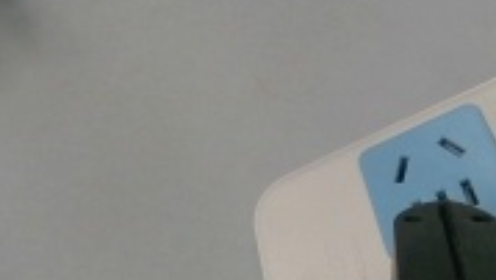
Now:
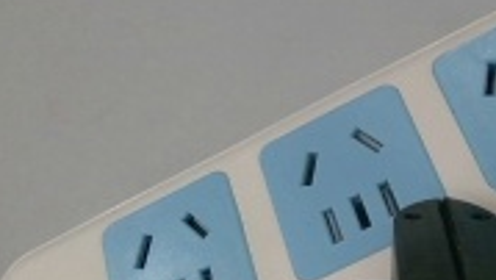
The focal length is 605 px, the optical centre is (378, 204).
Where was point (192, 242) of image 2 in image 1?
[449, 160]
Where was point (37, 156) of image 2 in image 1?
[249, 123]
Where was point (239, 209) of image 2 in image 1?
[493, 132]
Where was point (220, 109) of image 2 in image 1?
[426, 80]
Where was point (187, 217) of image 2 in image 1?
[441, 141]
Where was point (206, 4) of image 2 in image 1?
out of view
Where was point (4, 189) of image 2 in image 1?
[217, 151]
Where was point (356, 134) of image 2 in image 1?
out of view
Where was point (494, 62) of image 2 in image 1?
out of view
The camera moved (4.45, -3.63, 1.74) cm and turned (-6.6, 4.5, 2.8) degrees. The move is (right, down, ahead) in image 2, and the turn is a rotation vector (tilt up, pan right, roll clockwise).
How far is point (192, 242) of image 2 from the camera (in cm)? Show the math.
In image 1: (449, 160)
Lens distortion: small
Without the rotation = (449, 160) rotated by (6.6, -4.5, -2.8) degrees = (398, 87)
Shift in x = 398 − 192 = 206 px
Pixels from centre = 398 − 378 = 20 px
Depth = (focal length × move right − pixels from centre × move ahead) / shift = (605 × 4.45 − 20 × 1.74) / 206 = (2692.25 − 34.8) / 206 = 2657.45 / 206 = 12.9 cm
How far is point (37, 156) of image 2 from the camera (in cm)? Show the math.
In image 1: (249, 123)
Lens distortion: small
Without the rotation = (249, 123) rotated by (6.6, -4.5, -2.8) degrees = (189, 56)
Shift in x = 189 − 37 = 152 px
Pixels from centre = 189 − 378 = -189 px
Depth = (focal length × move right − pixels from centre × move ahead) / shift = (605 × 4.45 − (-189) × 1.74) / 152 = (2692.25 − (-328.86)) / 152 = 3021.11 / 152 = 19.9 cm
